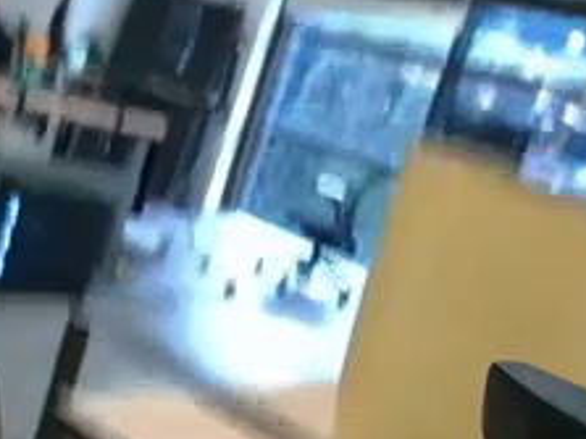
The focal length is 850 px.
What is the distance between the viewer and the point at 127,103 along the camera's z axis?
4147 millimetres

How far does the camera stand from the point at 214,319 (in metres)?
4.282

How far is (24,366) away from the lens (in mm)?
2883

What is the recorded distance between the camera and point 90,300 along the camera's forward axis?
386.2 cm

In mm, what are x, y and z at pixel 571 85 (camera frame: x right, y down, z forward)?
(1502, -733, 5011)

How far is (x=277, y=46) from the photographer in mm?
5839

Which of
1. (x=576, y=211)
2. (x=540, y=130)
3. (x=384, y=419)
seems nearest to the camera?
(x=576, y=211)

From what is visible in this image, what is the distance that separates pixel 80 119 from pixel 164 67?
4.378 ft

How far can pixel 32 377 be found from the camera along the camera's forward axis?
2830mm

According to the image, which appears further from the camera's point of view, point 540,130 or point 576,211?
point 540,130

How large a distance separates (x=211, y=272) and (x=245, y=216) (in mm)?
802

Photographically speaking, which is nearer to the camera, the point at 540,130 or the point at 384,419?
the point at 384,419

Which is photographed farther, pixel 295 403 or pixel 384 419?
pixel 295 403

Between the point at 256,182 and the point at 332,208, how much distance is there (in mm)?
576

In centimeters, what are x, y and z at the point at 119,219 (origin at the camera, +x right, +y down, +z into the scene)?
(-81.7, 0.0, 390.7)

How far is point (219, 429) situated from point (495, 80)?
5.118 m

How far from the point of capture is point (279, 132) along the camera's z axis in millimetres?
5815

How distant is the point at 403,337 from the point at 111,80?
13.274 feet

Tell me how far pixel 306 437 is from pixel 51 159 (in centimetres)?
383.6

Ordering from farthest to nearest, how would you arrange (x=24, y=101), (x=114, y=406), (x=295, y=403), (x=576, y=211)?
(x=24, y=101)
(x=295, y=403)
(x=114, y=406)
(x=576, y=211)

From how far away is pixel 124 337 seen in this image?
3.527 m

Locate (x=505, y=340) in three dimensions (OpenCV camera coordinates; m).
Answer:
(0.054, 0.032, 0.231)

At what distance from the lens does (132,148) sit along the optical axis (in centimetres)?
419.4
